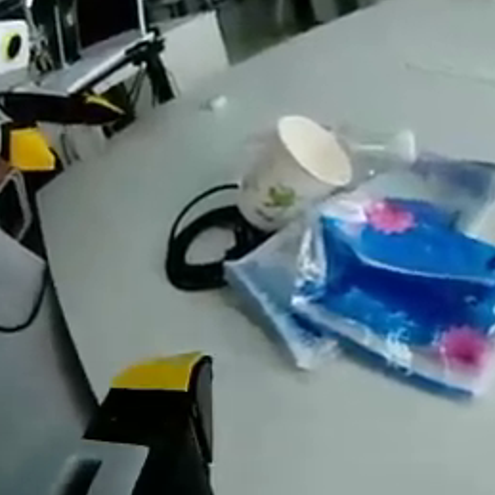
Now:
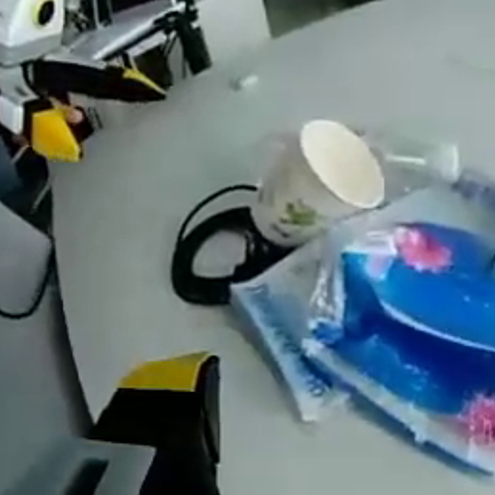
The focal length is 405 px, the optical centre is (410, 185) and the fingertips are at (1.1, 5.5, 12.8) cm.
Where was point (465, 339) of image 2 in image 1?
[433, 272]
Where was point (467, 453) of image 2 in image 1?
[444, 377]
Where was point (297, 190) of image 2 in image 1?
[277, 173]
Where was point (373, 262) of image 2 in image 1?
[348, 225]
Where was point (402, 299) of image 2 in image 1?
[376, 251]
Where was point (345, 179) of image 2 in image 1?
[319, 161]
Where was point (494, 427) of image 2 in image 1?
[465, 352]
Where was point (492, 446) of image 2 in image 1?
[465, 368]
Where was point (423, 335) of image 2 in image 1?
[397, 276]
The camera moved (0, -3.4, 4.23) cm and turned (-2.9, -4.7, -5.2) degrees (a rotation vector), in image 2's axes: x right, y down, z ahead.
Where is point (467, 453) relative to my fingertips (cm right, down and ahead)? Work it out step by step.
Same point in image 1: (444, 377)
Lens distortion: too large to triangulate
Depth by eye ≈ 16.6 cm
Right of the camera ≈ 2.8 cm
Down from the camera ≈ 13.2 cm
From the fingertips = (right, down, depth) − fingertips = (2.8, 13.2, 16.6) − (1.1, 5.5, 12.8) = (1.7, 7.7, 3.8) cm
If I closed now, would that point be between the fingertips? no
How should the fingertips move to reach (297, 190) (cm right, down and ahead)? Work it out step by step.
Same point in image 1: (277, 173)
Lens distortion: small
Corrected for the turn = (277, 173) rotated by (2.9, 4.7, 5.2) degrees = (315, 143)
Disparity in y = 143 − 190 = -47 px
Pixels from centre = 143 − 185 = -42 px
Depth = (focal length × move down − pixels from centre × move ahead) ÷ disparity = (405 × (-3.4) − (-42) × 4.23) ÷ (-47) = (-1377 − (-177.66)) ÷ (-47) = -1199.34 ÷ (-47) = 25.5 cm
Right of the camera ≈ -7.3 cm
Down from the camera ≈ 0.3 cm
From the fingertips = (right, down, depth) − fingertips = (-7.3, 0.3, 25.5) − (1.1, 5.5, 12.8) = (-8.4, -5.2, 12.7) cm
If I closed now, would that point be between the fingertips? no
